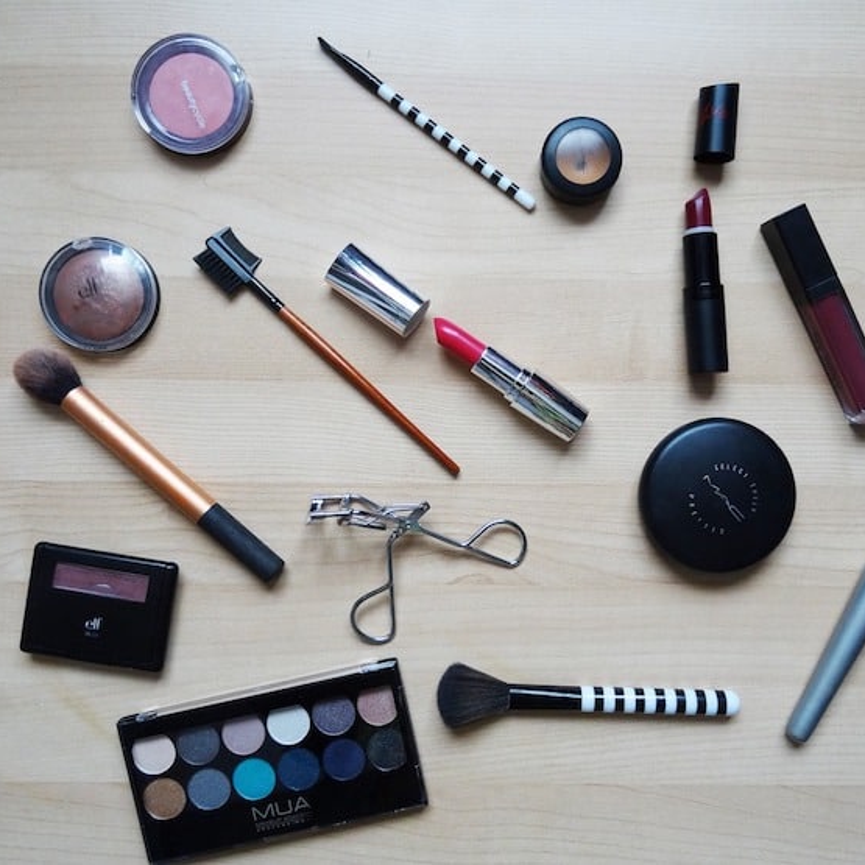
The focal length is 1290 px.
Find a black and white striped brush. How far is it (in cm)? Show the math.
Location: (502, 699)
Edge pixels: (437, 695), (739, 705)
Size in the image = sqrt((739 - 437)**2 + (705 - 695)**2) = 302 px
Physical size ~ 14.5 cm
Depth = focal length * physical size / size in the image = 1290 * 14.5 / 302 = 61.9 cm
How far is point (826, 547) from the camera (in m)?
0.636
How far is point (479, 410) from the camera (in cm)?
63.4
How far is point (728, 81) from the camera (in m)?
0.638
